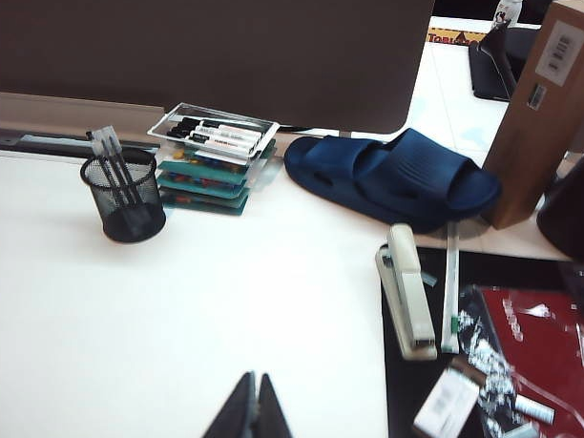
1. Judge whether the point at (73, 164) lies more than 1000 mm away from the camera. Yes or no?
No.
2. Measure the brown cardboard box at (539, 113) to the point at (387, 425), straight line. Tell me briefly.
Just about 396 mm.
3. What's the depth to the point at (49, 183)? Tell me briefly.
I'd estimate 677 mm.
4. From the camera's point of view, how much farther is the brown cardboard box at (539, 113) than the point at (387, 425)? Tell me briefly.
I'd say 99 mm.
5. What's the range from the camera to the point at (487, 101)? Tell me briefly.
Approximately 910 mm.
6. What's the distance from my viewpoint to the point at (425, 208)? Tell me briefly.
I'd say 573 mm.
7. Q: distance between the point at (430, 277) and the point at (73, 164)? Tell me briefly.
~580 mm
